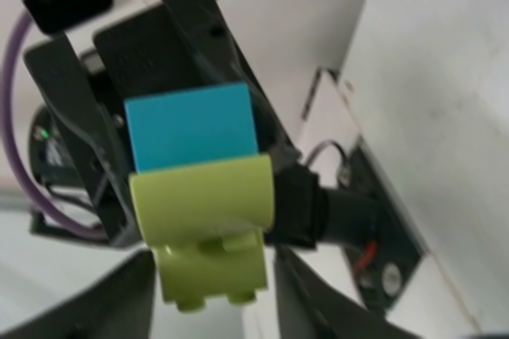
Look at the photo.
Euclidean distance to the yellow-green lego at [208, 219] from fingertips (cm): 3
